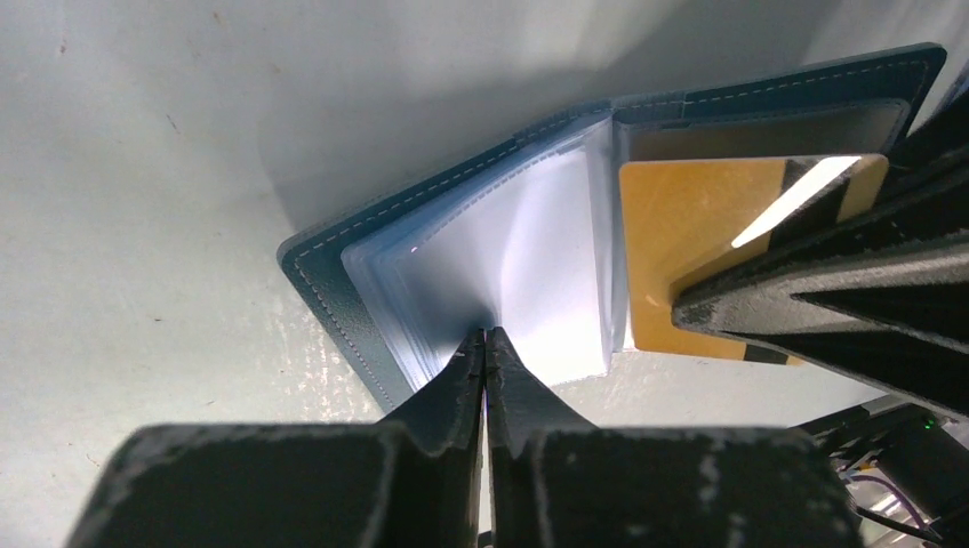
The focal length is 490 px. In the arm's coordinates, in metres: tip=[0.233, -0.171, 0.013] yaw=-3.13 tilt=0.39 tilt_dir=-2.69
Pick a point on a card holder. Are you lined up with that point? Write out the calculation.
Card holder: at (863, 90)
Spot straight below the gripper: (474, 320)
Gap right in the image ≈ 0.087 m
Gap up in the image ≈ 0.070 m
Image right, in the arm's axes = (cos(yaw), sin(yaw)) = (cos(-3.13), sin(-3.13)) = (-1.000, -0.012)
Image up, in the arm's axes = (-sin(yaw), cos(yaw)) = (0.012, -1.000)
Move = gap right × image right + gap up × image up = 0.087 × (-1.000, -0.012) + 0.070 × (0.012, -1.000) = (-0.086, -0.071) m
Goal = tip + move = (0.233, -0.171) + (-0.086, -0.071) = (0.147, -0.242) m
Length of the move = √((-0.086)² + (-0.071)²) = 0.112 m
Lined up (within 0.02 m)? 0.112 ≥ 0.02, so no
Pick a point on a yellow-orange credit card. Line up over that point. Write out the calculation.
Yellow-orange credit card: at (711, 210)
Spot straight below the gripper: (474, 320)
Gap right in the image ≈ 0.053 m
Gap up in the image ≈ 0.044 m
Image right, in the arm's axes = (cos(yaw), sin(yaw)) = (cos(-3.13), sin(-3.13)) = (-1.000, -0.012)
Image up, in the arm's axes = (-sin(yaw), cos(yaw)) = (0.012, -1.000)
Move = gap right × image right + gap up × image up = 0.053 × (-1.000, -0.012) + 0.044 × (0.012, -1.000) = (-0.052, -0.045) m
Goal = tip + move = (0.233, -0.171) + (-0.052, -0.045) = (0.181, -0.216) m
Length of the move = √((-0.052)² + (-0.045)²) = 0.069 m
Lined up already (within 0.02 m)? 0.069 ≥ 0.02, so no
